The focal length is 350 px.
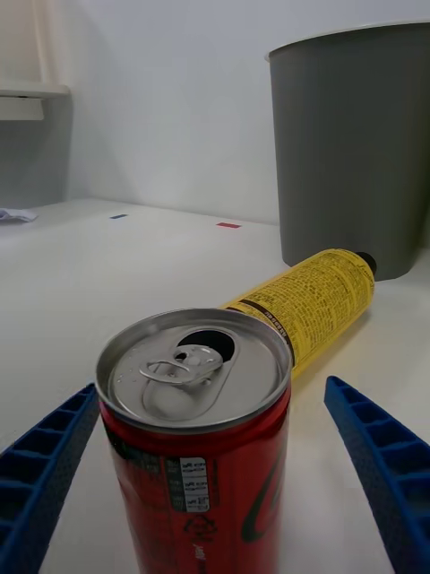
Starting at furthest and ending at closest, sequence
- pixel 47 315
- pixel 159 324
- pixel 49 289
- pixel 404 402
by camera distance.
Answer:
pixel 49 289, pixel 47 315, pixel 404 402, pixel 159 324

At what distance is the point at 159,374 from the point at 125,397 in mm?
11

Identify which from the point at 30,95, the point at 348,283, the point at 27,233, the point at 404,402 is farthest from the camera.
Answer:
the point at 30,95

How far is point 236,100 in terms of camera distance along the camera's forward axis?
584 mm

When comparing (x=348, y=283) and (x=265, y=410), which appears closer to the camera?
(x=265, y=410)

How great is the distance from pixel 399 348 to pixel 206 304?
0.172 meters

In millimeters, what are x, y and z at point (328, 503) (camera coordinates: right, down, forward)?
(53, 99, 160)

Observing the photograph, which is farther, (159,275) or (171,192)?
(171,192)

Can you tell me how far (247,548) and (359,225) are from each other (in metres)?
0.320

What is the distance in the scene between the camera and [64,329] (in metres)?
0.316

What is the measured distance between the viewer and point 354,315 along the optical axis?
260 millimetres

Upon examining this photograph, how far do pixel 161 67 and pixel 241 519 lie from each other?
743 mm

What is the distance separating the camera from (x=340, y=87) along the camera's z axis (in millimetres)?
297

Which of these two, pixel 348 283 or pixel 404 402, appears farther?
pixel 348 283

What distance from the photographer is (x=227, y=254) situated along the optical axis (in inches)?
18.99

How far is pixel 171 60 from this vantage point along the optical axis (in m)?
0.635

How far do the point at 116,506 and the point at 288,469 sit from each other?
0.280 feet

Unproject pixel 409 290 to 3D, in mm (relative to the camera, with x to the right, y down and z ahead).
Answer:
(200, 2, 356)

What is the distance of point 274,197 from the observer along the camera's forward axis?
60.9cm

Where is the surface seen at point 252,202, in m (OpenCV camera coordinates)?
(0.070, -0.155, 0.638)

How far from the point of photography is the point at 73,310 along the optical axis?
348 millimetres

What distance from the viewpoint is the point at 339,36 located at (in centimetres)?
27.9

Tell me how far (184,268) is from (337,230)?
18.5 centimetres
